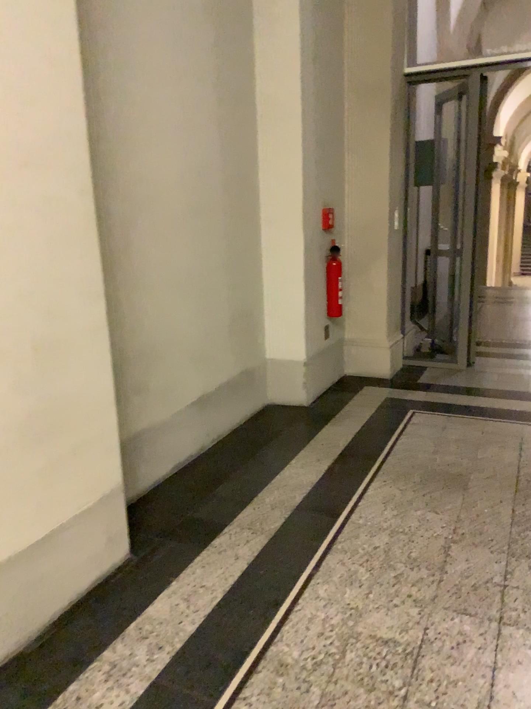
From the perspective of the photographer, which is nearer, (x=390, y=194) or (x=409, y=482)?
(x=409, y=482)

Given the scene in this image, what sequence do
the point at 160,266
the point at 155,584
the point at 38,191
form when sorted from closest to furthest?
1. the point at 38,191
2. the point at 155,584
3. the point at 160,266

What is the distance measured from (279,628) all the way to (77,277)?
1.26 meters

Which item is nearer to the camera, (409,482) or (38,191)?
(38,191)

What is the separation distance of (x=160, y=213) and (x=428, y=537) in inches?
70.5

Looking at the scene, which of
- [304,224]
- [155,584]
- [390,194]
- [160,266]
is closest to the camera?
[155,584]

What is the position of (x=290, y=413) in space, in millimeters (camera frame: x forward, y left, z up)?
(3742, -167, -422)

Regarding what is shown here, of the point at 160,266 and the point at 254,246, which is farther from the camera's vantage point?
the point at 254,246

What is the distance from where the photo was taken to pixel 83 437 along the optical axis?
1.93 metres

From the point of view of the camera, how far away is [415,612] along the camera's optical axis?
1.83 metres

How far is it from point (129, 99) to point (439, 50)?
9.68 ft

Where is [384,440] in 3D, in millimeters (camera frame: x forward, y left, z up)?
(3221, -662, -515)

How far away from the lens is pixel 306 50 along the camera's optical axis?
3447 millimetres

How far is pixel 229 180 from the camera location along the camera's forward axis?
327 centimetres

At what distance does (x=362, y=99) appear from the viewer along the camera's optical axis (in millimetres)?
4078

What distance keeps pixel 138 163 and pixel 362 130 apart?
7.14ft

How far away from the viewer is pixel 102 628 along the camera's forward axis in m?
1.80

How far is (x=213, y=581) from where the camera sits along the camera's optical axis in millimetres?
2018

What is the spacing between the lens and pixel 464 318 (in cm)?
462

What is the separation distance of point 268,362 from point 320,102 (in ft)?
5.49

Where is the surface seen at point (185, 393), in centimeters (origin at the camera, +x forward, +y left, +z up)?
(297, 40, -24)

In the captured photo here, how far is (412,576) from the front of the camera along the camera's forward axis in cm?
201

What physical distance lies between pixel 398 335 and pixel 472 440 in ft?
4.68
